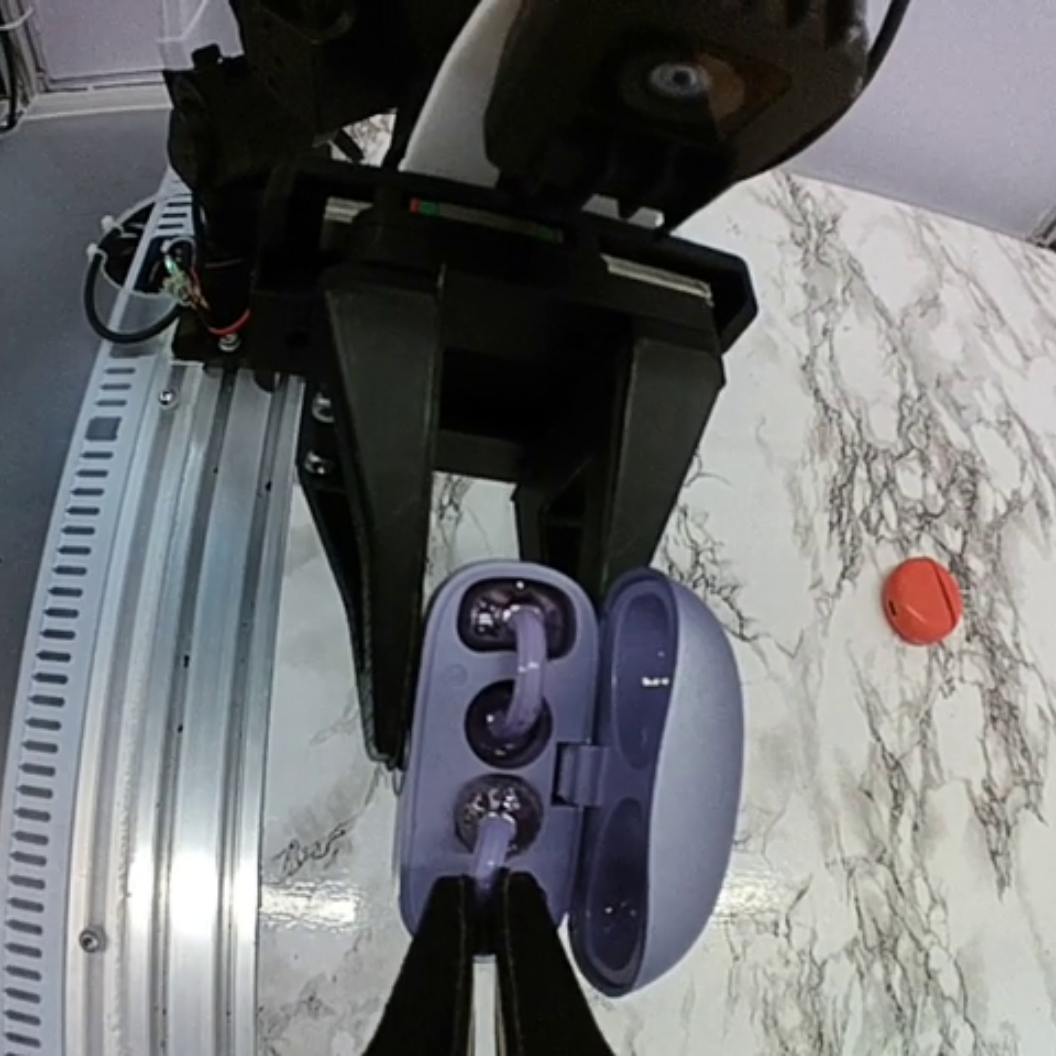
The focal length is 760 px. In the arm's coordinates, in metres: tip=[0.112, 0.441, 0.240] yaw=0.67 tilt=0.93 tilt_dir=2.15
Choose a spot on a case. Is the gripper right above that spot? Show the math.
Case: at (553, 760)
Spot straight below the gripper: (417, 889)
Error right in the picture ≈ 0.010 m
Error up in the picture ≈ 0.021 m
Picture right, in the arm's axes = (cos(yaw), sin(yaw)) = (cos(0.67), sin(0.67)) = (0.784, 0.621)
Picture up, in the arm's axes = (-sin(yaw), cos(yaw)) = (-0.621, 0.784)
Move = error right × picture right + error up × picture up = 0.010 × (0.784, 0.621) + 0.021 × (-0.621, 0.784) = (-0.005, 0.023) m
Target = tip + move = (0.112, 0.441) + (-0.005, 0.023) = (0.107, 0.464) m
Length of the move = √((-0.005)² + 0.023²) = 0.024 m
Lined up (within 0.02 m)? 0.024 ≥ 0.02, so no
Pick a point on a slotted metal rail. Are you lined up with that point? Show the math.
Slotted metal rail: at (126, 729)
Spot straight below the gripper: (417, 889)
Error right in the picture ≈ -0.134 m
Error up in the picture ≈ 0.063 m
Picture right, in the arm's axes = (cos(yaw), sin(yaw)) = (cos(0.67), sin(0.67)) = (0.784, 0.621)
Picture up, in the arm's axes = (-sin(yaw), cos(yaw)) = (-0.621, 0.784)
Move = error right × picture right + error up × picture up = -0.134 × (0.784, 0.621) + 0.063 × (-0.621, 0.784) = (-0.144, -0.034) m
Target = tip + move = (0.112, 0.441) + (-0.144, -0.034) = (-0.032, 0.407) m
Length of the move = √((-0.144)² + (-0.034)²) = 0.148 m
Lined up (within 0.02 m)? 0.148 ≥ 0.02, so no
